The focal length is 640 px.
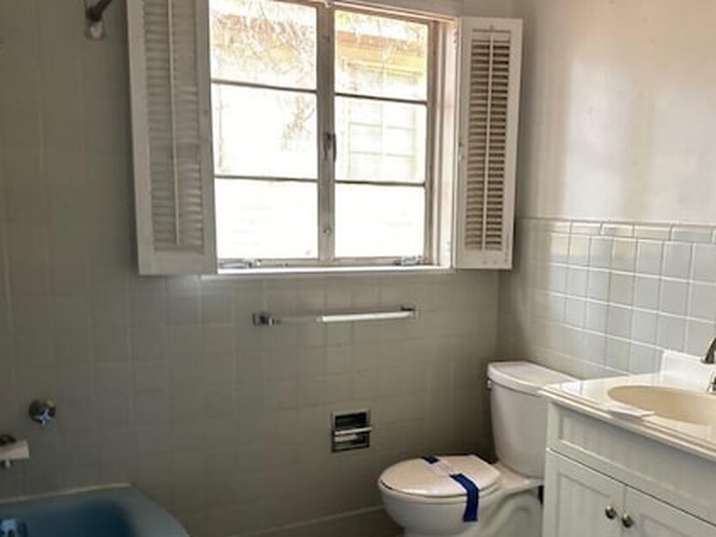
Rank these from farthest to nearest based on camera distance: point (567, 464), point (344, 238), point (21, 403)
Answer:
1. point (344, 238)
2. point (21, 403)
3. point (567, 464)

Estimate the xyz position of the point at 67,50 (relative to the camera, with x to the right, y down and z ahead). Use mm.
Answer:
(-949, -720, 2217)

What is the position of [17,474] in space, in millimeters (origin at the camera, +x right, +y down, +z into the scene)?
(-1132, 692, 2302)

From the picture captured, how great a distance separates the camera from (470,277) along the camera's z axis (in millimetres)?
2855

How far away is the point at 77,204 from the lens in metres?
2.27

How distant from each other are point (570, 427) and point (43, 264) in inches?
70.0

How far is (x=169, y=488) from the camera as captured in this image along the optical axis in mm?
2478

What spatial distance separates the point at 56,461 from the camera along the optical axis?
2335 millimetres

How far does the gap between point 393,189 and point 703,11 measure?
1.36 metres

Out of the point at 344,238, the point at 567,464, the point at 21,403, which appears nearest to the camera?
the point at 567,464

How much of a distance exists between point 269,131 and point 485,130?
90 centimetres

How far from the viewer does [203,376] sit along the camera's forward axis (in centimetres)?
248

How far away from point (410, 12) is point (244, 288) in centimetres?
132

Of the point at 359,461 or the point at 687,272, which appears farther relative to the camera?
the point at 359,461

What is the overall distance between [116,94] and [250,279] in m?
0.79

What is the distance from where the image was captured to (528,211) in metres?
2.74

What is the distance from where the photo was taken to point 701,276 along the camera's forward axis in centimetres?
195

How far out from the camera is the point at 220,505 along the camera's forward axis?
8.35ft

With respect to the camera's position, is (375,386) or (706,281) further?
(375,386)

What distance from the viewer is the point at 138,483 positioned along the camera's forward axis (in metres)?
2.44

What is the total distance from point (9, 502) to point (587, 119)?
245cm

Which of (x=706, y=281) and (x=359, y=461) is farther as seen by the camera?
(x=359, y=461)

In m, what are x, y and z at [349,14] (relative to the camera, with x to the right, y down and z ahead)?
(-0.03, -1.04, 2.62)
